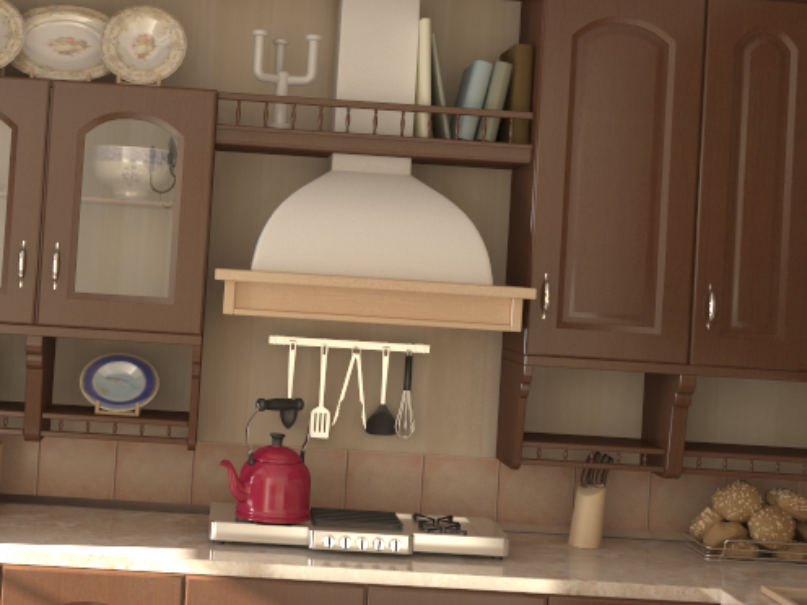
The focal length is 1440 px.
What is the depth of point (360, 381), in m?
3.779
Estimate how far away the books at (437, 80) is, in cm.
373.3
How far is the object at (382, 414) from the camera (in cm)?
379.6
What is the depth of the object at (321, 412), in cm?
378.0
